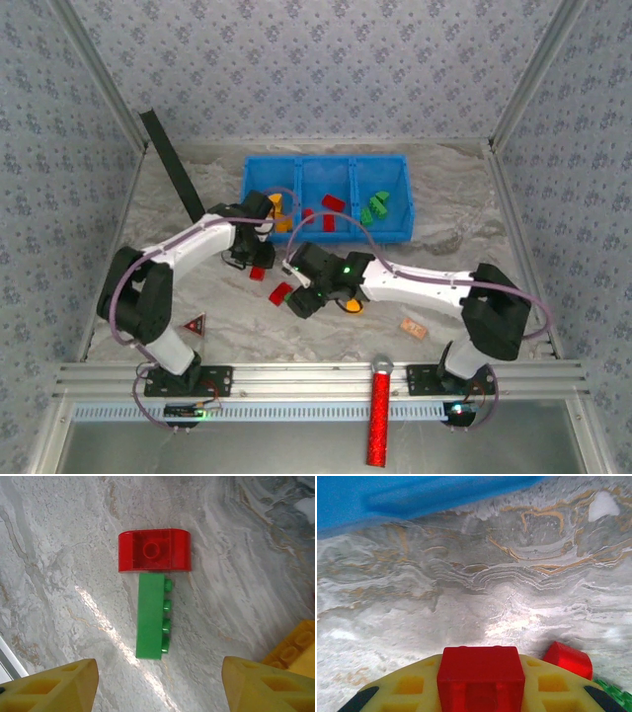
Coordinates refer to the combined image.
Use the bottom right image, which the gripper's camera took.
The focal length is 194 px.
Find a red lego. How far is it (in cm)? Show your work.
Location: (481, 670)
Endpoints: (437, 678), (524, 678)
Size in pixels = 524 - 437 = 87 px
True size ≈ 2.9 cm
Distance = focal length · true size / size in pixels = 194 · 2.9 / 87 = 6.5 cm
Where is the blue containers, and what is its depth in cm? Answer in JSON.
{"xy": [391, 495], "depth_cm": 6.8}
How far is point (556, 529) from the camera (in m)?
0.129
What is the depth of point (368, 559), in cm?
12.5
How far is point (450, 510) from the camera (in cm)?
12.0
